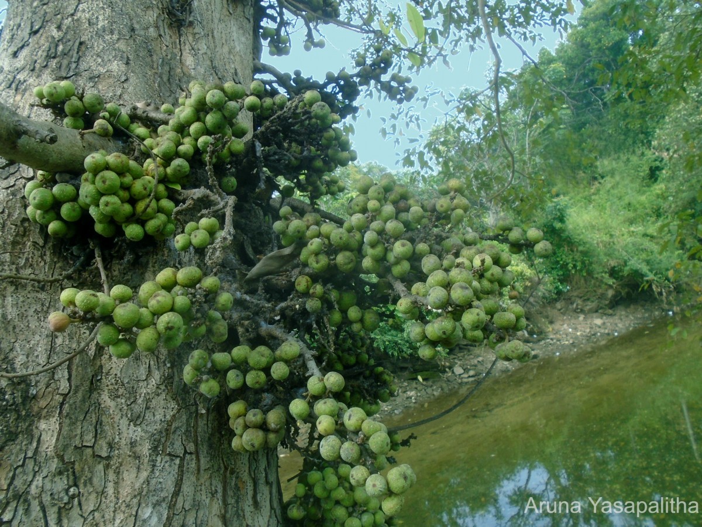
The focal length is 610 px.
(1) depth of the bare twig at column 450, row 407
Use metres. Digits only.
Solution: 0.858
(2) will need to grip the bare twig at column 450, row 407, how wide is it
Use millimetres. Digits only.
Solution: 6
